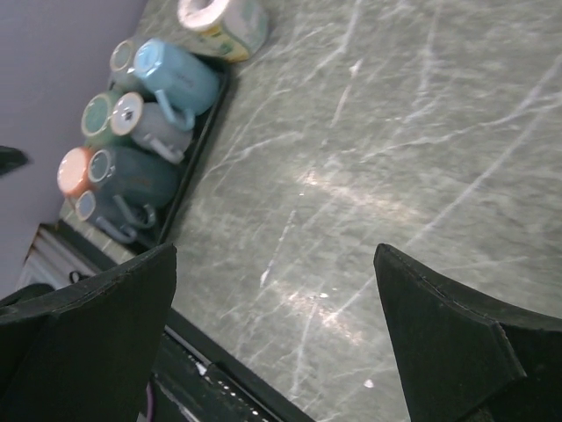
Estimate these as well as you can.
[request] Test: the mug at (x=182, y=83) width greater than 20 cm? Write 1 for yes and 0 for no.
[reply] 0
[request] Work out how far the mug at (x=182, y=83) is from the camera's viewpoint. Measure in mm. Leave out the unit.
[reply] 502
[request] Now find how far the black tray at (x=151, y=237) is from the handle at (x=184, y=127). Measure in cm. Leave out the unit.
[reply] 18.8
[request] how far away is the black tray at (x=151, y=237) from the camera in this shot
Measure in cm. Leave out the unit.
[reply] 56.7
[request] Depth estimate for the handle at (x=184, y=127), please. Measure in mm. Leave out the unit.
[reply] 542
